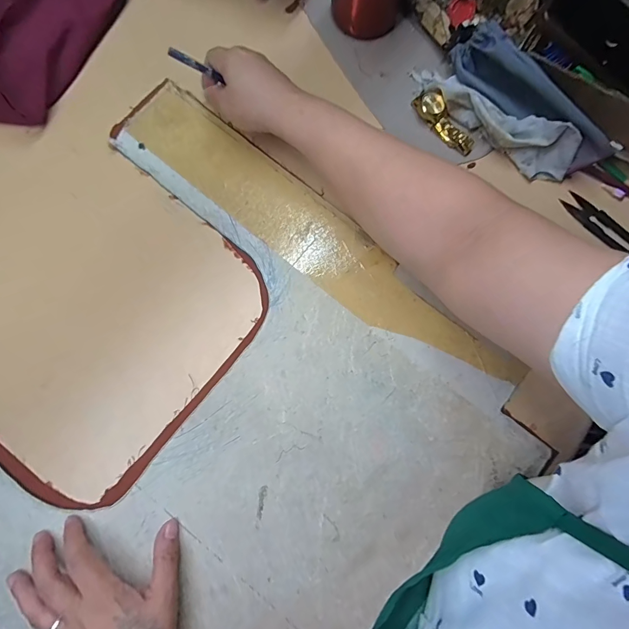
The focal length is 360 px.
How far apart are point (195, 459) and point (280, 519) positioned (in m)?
0.09

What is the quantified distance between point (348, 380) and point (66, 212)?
0.41 meters

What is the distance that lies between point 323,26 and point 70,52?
267mm

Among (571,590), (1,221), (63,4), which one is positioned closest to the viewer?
(571,590)

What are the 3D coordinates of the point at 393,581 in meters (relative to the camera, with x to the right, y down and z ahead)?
(0.067, 0.226, 0.312)

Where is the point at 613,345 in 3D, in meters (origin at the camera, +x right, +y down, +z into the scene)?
(0.141, 0.015, 0.172)

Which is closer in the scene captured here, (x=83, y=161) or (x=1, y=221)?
(x=1, y=221)

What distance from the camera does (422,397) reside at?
13.32 inches

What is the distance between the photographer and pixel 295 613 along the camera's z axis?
0.31 m

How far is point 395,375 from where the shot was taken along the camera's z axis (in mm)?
341

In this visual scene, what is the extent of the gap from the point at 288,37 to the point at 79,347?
0.44 metres

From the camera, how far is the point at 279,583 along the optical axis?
1.014 ft

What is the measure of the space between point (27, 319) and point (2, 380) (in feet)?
0.25

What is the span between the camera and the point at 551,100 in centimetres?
33.6

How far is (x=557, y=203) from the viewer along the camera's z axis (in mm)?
376

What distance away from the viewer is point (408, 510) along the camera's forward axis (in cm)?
32.1

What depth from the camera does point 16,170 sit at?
0.42 metres

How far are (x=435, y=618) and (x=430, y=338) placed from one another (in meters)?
0.21

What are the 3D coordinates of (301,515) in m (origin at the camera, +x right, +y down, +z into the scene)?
(-0.011, 0.175, 0.319)

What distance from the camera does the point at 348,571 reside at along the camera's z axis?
1.029 feet

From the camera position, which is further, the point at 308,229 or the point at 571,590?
the point at 308,229

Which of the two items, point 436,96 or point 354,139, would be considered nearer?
point 354,139

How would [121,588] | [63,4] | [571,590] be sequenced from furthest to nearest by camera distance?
[63,4] > [121,588] > [571,590]
